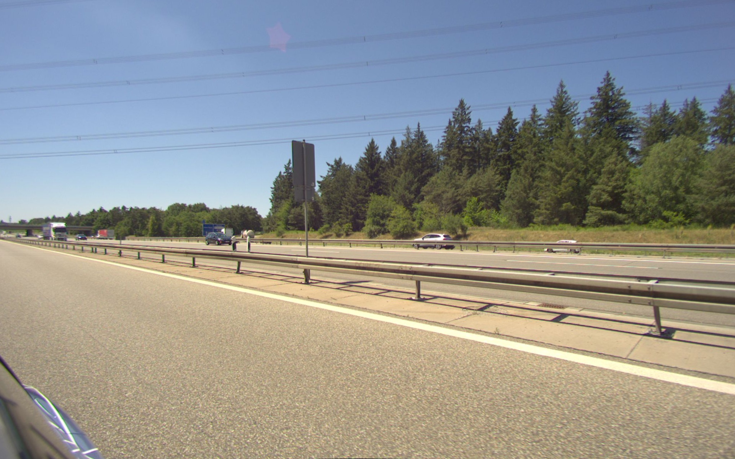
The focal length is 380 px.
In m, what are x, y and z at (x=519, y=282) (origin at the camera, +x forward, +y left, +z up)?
(6.33, -2.62, -0.88)

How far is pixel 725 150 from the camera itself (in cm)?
5452

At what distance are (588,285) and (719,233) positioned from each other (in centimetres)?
5565

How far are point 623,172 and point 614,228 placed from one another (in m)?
12.2

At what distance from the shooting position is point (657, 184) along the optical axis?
5673cm

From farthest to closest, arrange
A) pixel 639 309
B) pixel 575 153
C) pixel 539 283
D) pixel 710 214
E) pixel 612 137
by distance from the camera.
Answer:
pixel 612 137
pixel 575 153
pixel 710 214
pixel 639 309
pixel 539 283

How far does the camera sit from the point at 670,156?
193 feet

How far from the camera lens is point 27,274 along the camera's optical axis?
14.5 meters

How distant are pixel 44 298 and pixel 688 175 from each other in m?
78.1

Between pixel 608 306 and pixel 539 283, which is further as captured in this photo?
pixel 608 306

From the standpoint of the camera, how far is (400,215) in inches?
3061

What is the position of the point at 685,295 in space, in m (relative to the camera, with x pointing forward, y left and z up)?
(4.89, -4.15, -0.84)

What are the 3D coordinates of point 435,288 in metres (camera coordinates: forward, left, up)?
(9.71, -1.86, -1.50)

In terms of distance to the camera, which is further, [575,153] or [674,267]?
[575,153]

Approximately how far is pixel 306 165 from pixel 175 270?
825 cm

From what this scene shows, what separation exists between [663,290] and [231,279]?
11.0 m

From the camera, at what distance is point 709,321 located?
19.8 ft

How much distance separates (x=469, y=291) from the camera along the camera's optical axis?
927 centimetres

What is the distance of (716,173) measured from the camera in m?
54.4

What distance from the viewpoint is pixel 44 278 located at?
13164mm

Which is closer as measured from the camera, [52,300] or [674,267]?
[52,300]

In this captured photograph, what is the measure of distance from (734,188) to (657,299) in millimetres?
68832

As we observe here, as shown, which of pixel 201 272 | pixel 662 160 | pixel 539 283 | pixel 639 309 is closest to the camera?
pixel 539 283
